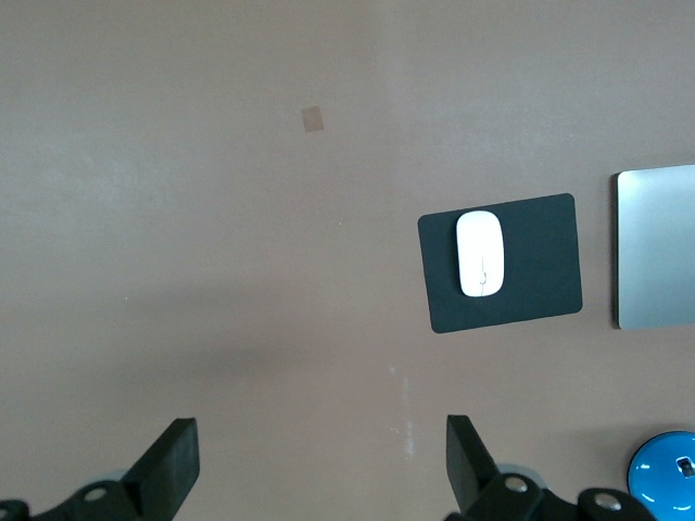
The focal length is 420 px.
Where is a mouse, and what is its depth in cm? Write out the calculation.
Position in the image: (479, 228)
Endpoints: (479, 211), (479, 296)
Size in pixels = 296 − 211 = 85 px
Physical size ≈ 11.3 cm
Distance from the camera = focal length × physical size / size in pixels = 420 × 11.3 / 85 = 55.8 cm
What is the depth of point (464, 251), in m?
0.548
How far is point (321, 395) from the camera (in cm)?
58.9
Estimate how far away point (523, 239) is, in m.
0.555
